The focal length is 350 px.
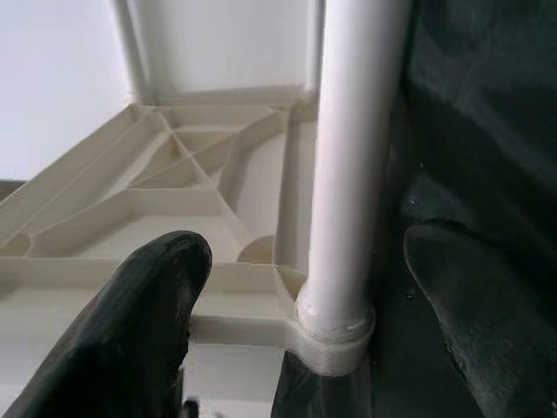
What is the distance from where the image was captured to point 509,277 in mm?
63

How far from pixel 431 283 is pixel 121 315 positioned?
7.1 cm

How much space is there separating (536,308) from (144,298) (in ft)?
0.222

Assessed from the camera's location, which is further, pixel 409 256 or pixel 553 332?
pixel 409 256

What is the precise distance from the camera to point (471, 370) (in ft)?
0.234

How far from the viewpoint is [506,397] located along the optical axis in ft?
0.206

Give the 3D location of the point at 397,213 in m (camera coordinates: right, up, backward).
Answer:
(0.038, -0.003, -0.112)

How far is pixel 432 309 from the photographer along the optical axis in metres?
0.097

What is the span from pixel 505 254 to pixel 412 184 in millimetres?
38

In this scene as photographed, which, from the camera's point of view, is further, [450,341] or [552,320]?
[450,341]

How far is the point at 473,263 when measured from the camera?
0.072 m

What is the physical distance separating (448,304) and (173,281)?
0.203 ft

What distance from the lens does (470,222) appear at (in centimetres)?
9.2

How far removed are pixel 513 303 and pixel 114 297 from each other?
2.81 inches

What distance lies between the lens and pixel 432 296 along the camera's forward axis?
88mm

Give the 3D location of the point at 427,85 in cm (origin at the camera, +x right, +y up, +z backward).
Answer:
(3.8, 3.1, -9.0)

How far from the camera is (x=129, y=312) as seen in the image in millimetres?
61

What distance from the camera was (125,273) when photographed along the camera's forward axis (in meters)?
0.069

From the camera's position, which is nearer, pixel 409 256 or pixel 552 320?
pixel 552 320

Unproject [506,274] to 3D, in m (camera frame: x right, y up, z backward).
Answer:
(0.041, -0.013, -0.064)
